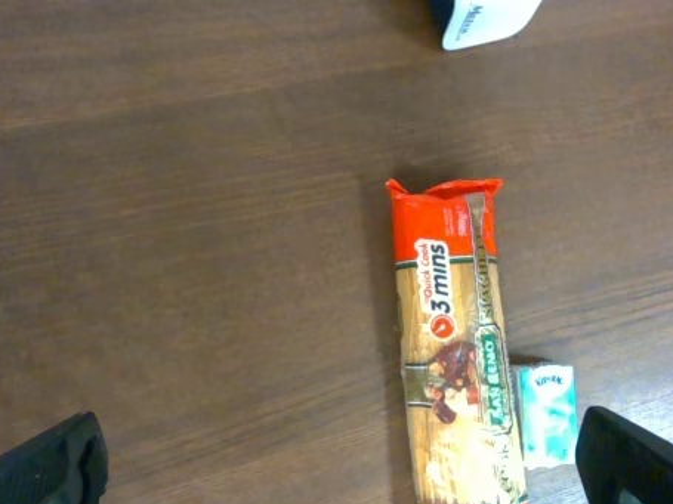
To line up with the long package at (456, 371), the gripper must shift right.
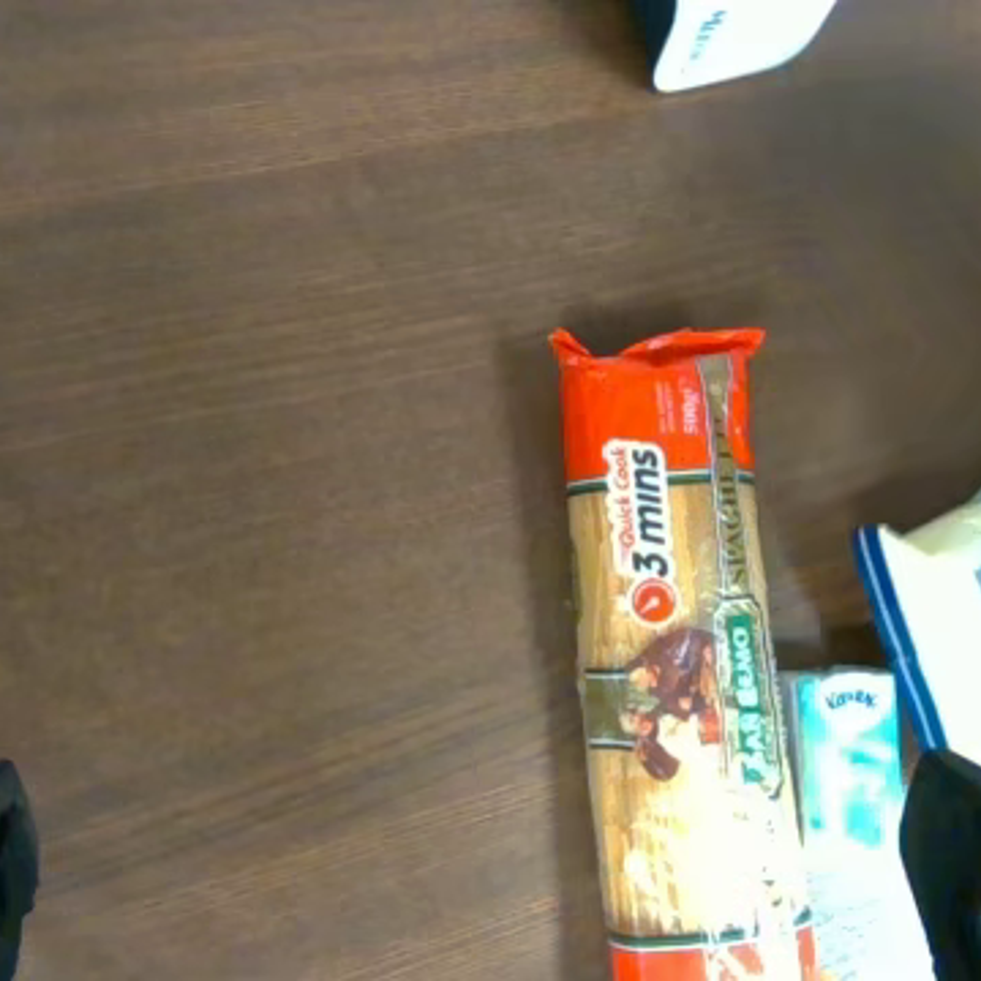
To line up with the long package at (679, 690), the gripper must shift right.
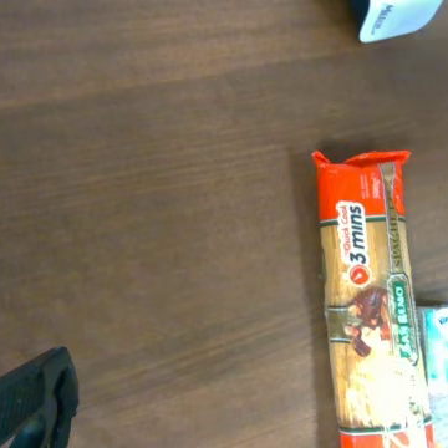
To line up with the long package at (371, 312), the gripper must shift right.
